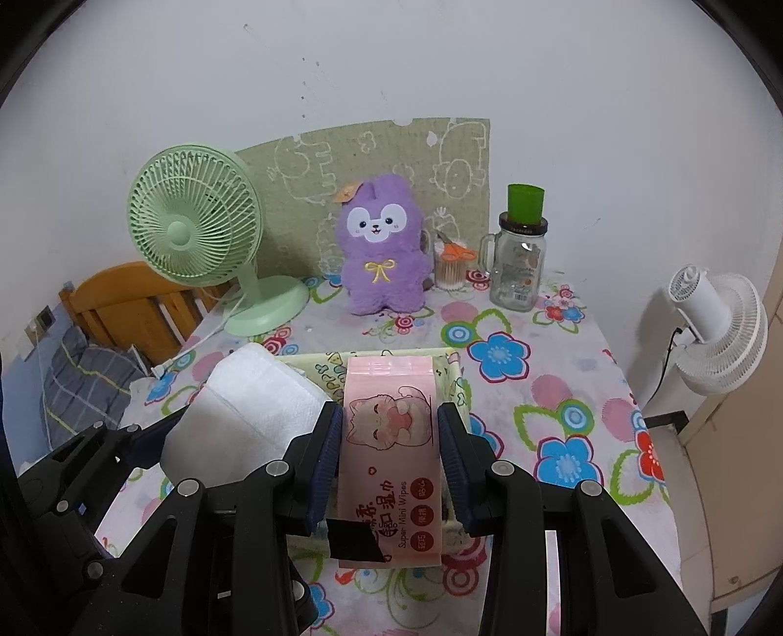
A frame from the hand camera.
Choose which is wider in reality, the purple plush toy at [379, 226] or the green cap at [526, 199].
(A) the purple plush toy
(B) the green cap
(A)

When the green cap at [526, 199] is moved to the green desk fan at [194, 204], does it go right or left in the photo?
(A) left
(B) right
(A)

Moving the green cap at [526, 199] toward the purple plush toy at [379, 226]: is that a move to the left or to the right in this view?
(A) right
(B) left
(B)

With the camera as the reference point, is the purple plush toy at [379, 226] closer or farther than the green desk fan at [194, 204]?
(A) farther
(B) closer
(A)

